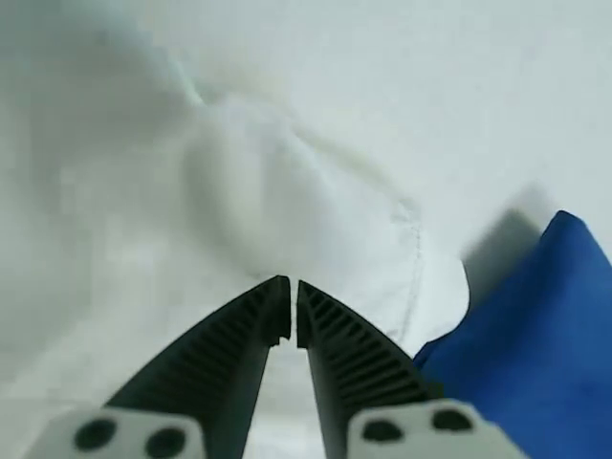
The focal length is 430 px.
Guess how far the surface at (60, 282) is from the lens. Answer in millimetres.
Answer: 143 millimetres.
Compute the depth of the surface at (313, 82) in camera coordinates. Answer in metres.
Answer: 0.165 metres.
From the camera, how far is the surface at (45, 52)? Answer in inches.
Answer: 5.5 inches.
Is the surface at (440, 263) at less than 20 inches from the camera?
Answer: Yes.
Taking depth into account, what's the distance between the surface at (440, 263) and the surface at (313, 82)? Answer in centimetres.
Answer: 9.1 centimetres.
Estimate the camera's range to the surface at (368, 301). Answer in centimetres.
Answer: 17.5 centimetres.
